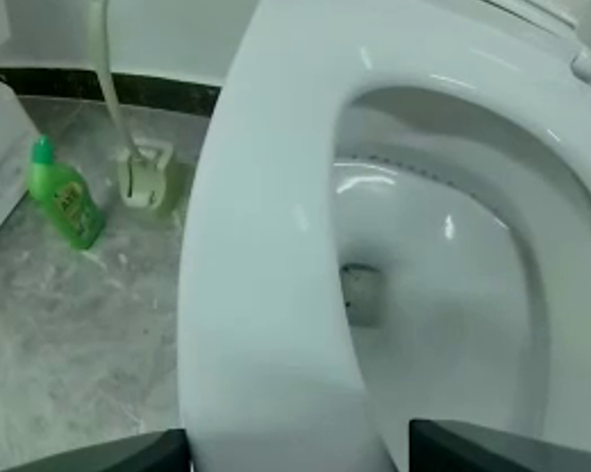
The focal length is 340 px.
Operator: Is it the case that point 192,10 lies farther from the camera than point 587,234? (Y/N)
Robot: Y.
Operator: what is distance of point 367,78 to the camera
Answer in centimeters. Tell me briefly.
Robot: Point 367,78 is at a depth of 22.8 centimeters.
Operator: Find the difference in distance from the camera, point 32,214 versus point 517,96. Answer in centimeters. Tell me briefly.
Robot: Point 32,214 is more remote from the camera than point 517,96 by 34.4 centimeters.
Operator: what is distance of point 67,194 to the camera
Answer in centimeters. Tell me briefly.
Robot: The range from the camera to point 67,194 is 48.5 centimeters.
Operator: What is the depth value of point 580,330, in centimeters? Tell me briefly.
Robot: The estimated depth of point 580,330 from the camera is 22.1 centimeters.
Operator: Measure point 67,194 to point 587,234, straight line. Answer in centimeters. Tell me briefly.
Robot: Measured in 3D, the distance from point 67,194 to point 587,234 is 65.6 centimeters.
